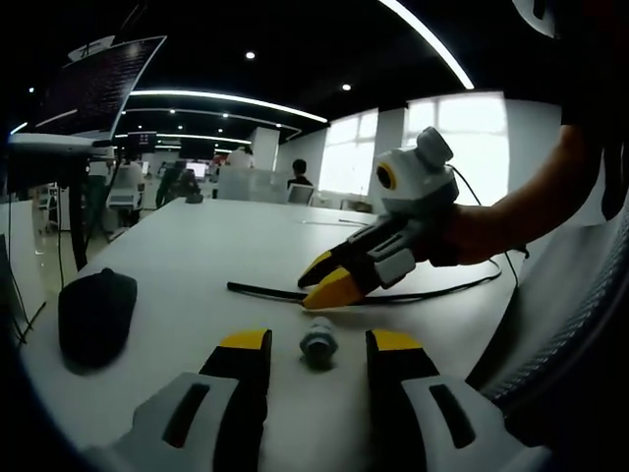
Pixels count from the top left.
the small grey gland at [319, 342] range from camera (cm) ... 11
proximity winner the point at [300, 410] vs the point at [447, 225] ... point at [300, 410]
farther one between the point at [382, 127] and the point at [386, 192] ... point at [382, 127]
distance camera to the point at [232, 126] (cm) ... 537
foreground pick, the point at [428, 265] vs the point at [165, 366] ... point at [165, 366]
